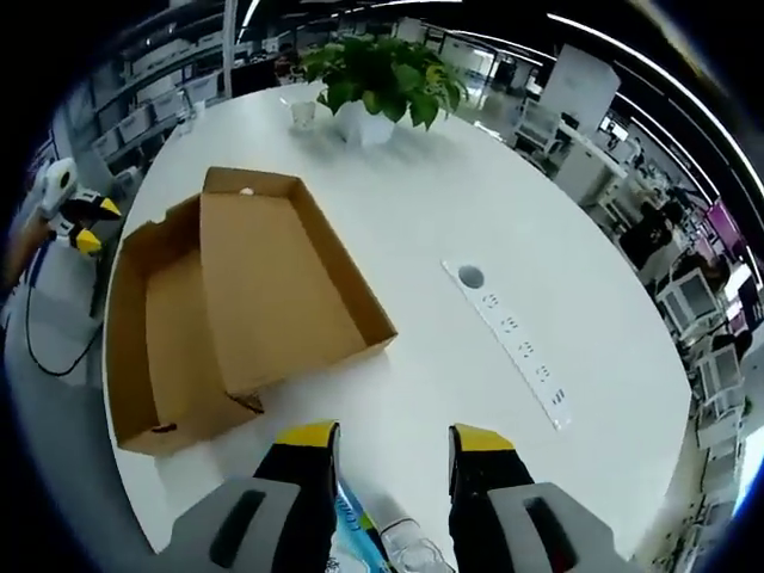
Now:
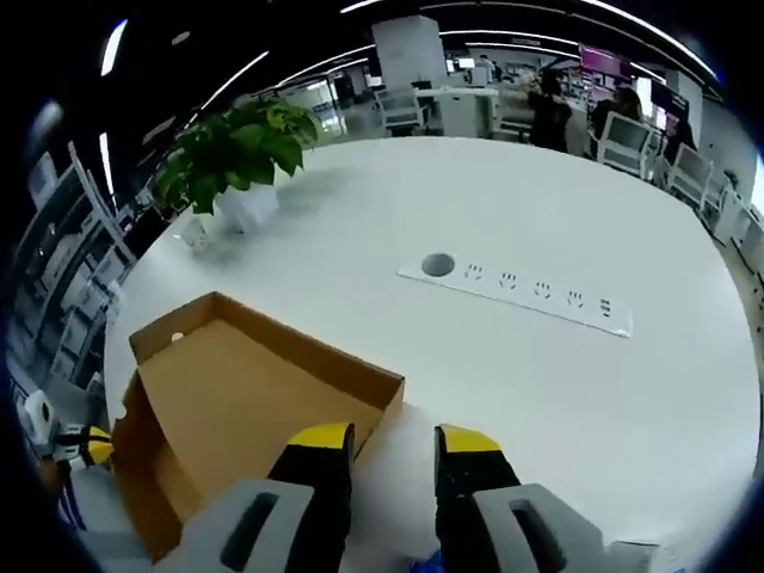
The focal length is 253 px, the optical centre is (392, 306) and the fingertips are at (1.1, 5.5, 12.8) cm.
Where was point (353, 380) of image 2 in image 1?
[363, 313]
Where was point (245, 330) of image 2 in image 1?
[305, 222]
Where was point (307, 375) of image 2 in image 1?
[333, 289]
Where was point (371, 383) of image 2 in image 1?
[373, 323]
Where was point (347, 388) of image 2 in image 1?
[355, 316]
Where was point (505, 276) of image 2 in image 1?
[509, 320]
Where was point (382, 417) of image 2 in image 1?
[364, 349]
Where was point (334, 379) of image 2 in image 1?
[350, 303]
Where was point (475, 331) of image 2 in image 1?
[463, 340]
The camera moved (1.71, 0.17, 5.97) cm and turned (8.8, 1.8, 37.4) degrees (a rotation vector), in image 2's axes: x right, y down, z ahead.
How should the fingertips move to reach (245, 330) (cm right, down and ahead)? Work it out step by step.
In image 1: (305, 222)
Lens distortion: too large to triangulate
Depth ≈ 26.8 cm
Right of the camera ≈ -17.9 cm
Down from the camera ≈ 2.8 cm
From the fingertips = (right, down, depth) - fingertips = (-17.9, 2.8, 26.8) - (1.1, 5.5, 12.8) = (-19.0, -2.7, 14.0) cm
Between the fingers? no
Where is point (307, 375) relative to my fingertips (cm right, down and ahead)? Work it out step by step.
In image 1: (333, 289)
Lens distortion: too large to triangulate
Depth ≈ 22.1 cm
Right of the camera ≈ -8.0 cm
Down from the camera ≈ 6.5 cm
From the fingertips = (right, down, depth) - fingertips = (-8.0, 6.5, 22.1) - (1.1, 5.5, 12.8) = (-9.1, 1.0, 9.3) cm
Between the fingers? no
